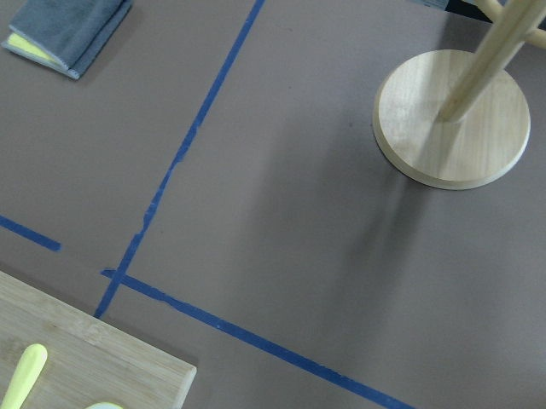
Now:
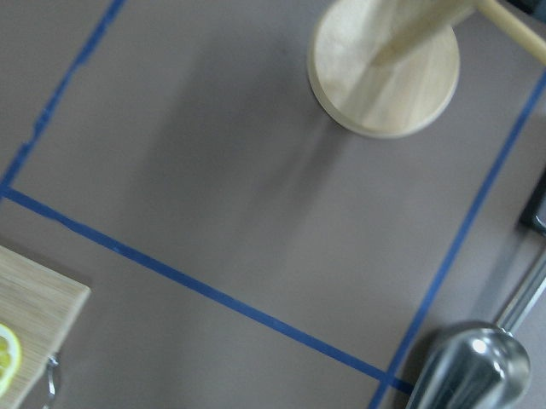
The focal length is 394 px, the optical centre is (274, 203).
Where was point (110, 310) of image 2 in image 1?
[216, 389]
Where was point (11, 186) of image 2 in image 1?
[127, 273]
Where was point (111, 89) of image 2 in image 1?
[205, 181]
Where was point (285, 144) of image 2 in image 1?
[366, 207]
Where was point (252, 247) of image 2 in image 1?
[348, 312]
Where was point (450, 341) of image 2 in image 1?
out of view
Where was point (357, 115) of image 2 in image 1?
[433, 170]
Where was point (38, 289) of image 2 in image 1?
[151, 369]
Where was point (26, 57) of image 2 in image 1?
[137, 166]
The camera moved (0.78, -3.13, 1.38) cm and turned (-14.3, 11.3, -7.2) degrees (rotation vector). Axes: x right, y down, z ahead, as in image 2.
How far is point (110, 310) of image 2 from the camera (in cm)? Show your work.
Same point in image 1: (216, 389)
Lens distortion: small
Without the rotation = (216, 389) rotated by (14.3, -11.3, 7.2) degrees = (124, 273)
Shift in y = 273 − 310 = -37 px
Pixels from centre = 273 − 203 = 70 px
Depth = (focal length × move down − pixels from centre × move ahead) / shift = (394 × (-3.13) − 70 × 1.38) / (-37) = (-1233.22 − 96.6) / (-37) = -1329.82 / (-37) = 35.9 cm
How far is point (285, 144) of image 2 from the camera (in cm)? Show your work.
Same point in image 1: (366, 207)
Lens distortion: small
Without the rotation = (366, 207) rotated by (14.3, -11.3, 7.2) degrees = (293, 115)
Shift in y = 115 − 144 = -29 px
Pixels from centre = 115 − 203 = -88 px
Depth = (focal length × move down − pixels from centre × move ahead) / shift = (394 × (-3.13) − (-88) × 1.38) / (-29) = (-1233.22 − (-121.44)) / (-29) = -1111.78 / (-29) = 38.3 cm
